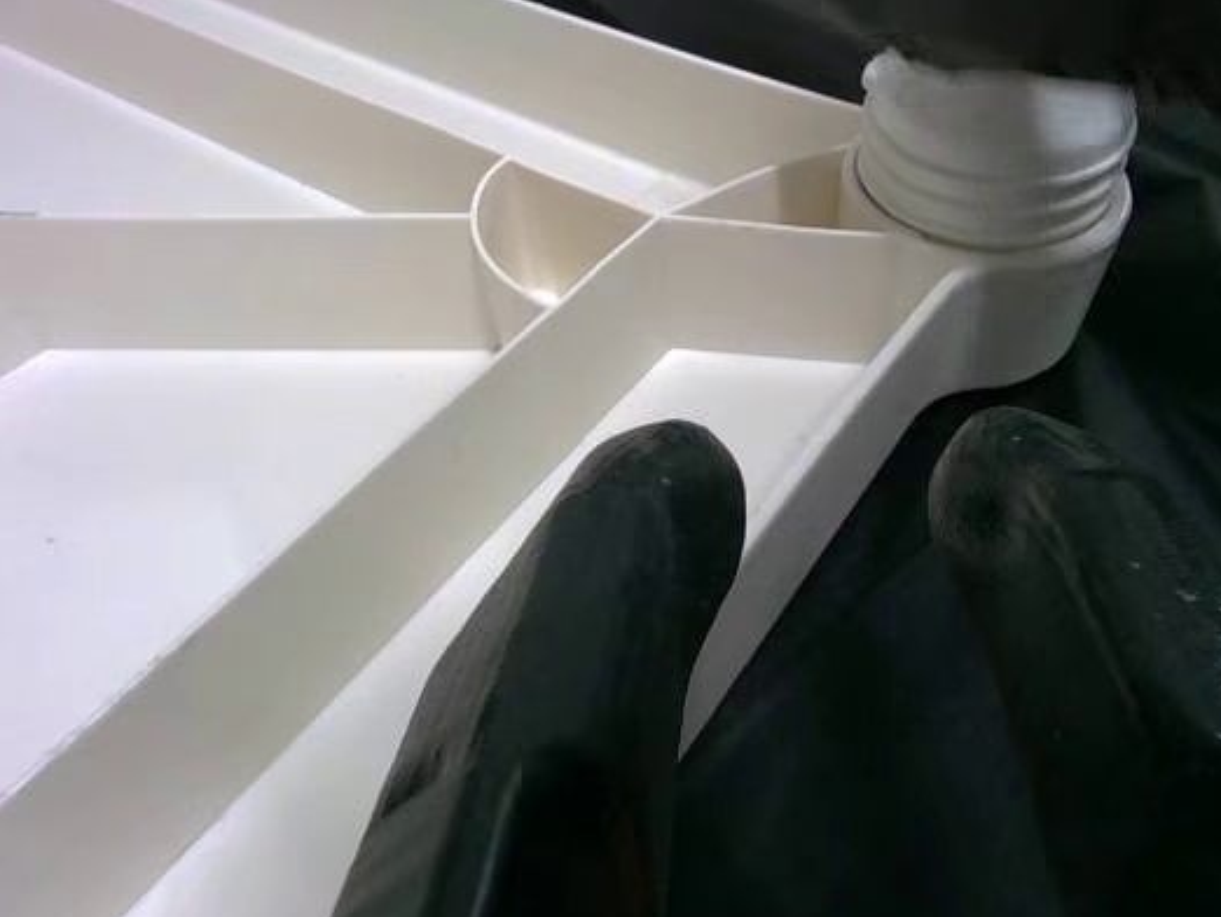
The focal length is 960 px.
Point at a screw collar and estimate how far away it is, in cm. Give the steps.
Position in the image: (990, 162)
Opposite edges: (857, 139), (1120, 181)
Size in the image = sqrt((1120 - 857)**2 + (181 - 139)**2) = 266 px
Real size ~ 4.3 cm
Depth = focal length * real size / size in the image = 960 * 4.3 / 266 = 15.5 cm
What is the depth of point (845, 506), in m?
0.145
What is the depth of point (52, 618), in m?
0.133
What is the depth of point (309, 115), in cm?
21.6
